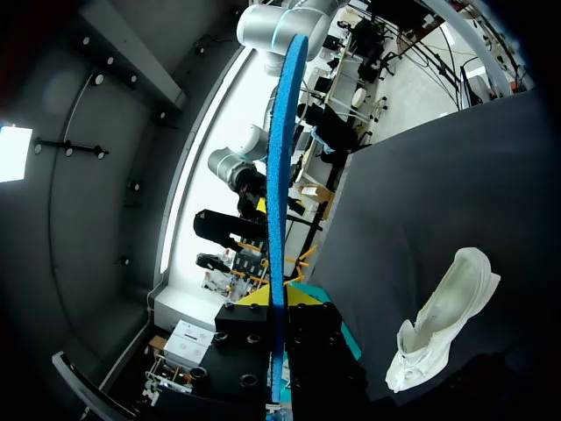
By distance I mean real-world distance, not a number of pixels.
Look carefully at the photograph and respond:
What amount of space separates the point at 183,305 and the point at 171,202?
6.595ft

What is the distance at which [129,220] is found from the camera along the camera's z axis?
2.529 meters

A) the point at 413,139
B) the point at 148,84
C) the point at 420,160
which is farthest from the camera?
the point at 148,84

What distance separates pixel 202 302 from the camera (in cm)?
333.3

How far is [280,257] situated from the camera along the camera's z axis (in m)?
0.082

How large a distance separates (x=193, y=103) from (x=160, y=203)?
1.828 m

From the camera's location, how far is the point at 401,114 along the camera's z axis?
1589mm

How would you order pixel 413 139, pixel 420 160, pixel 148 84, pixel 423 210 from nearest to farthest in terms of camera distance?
pixel 423 210, pixel 420 160, pixel 413 139, pixel 148 84

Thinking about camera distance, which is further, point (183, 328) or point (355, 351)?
point (183, 328)

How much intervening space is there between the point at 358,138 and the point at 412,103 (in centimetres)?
130.5

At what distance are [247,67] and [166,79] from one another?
1.868 m

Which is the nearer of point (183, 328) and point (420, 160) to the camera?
point (420, 160)

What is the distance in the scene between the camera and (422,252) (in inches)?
12.74

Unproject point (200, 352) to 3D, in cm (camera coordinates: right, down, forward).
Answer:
(-124.7, 216.9, 214.9)

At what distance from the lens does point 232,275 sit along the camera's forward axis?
10.724 feet

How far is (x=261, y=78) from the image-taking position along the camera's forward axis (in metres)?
2.894

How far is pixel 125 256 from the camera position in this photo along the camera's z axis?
256.1 cm

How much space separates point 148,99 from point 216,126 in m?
1.417

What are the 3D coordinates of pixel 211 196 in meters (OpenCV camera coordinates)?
(-1.197, -0.342, 3.142)

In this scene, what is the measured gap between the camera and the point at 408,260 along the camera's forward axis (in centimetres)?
35.8

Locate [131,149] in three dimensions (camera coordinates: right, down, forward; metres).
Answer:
(-2.276, -1.017, 2.063)

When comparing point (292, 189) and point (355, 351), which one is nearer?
point (355, 351)

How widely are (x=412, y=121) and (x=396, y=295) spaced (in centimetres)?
193.3
